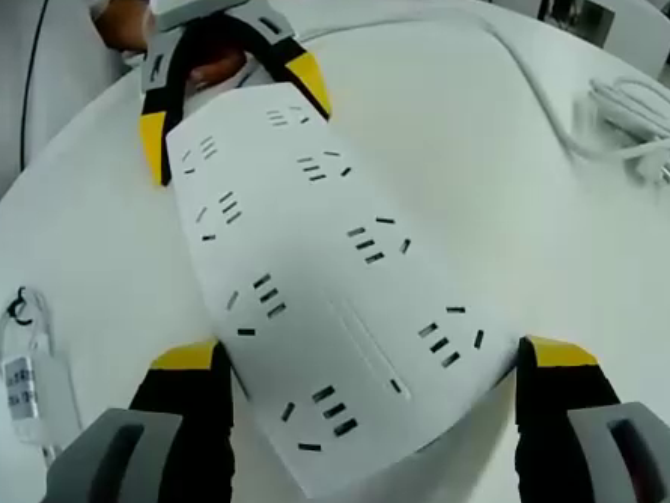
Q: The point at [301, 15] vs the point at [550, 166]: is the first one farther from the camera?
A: yes
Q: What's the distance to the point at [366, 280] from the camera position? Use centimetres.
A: 11 cm
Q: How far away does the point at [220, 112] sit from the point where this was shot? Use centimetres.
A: 16 cm
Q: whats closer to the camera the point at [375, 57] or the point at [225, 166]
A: the point at [225, 166]
